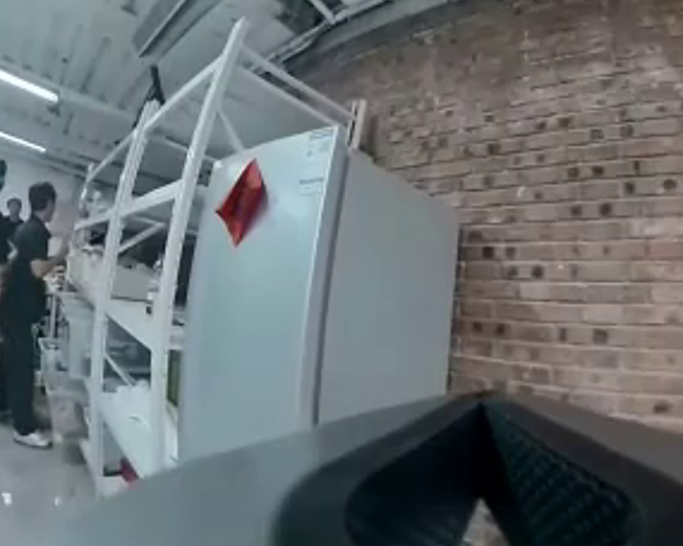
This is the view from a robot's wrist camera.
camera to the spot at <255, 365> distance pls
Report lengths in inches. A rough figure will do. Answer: 29 in
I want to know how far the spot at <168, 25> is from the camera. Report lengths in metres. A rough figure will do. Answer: 1.97 m
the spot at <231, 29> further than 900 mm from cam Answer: yes
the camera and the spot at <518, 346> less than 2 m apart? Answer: yes
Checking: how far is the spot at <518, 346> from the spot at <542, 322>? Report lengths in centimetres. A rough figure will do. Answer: 10 cm
